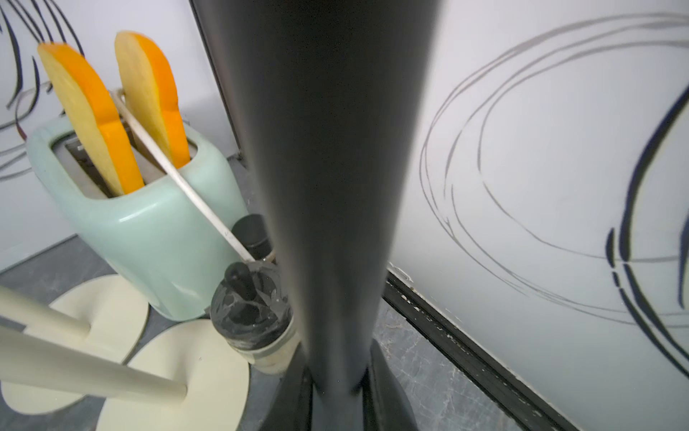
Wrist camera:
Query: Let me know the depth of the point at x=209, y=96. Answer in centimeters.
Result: 43.6 cm, roughly.
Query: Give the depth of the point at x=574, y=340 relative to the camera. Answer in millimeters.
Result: Maybe 203 mm.
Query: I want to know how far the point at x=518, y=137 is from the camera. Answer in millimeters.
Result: 159 mm from the camera.
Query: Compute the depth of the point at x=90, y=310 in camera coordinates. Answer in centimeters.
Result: Close to 29.7 cm.
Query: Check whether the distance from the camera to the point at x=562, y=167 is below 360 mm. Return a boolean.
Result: True
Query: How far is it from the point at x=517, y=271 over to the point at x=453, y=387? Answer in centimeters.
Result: I'd say 12.7 cm.
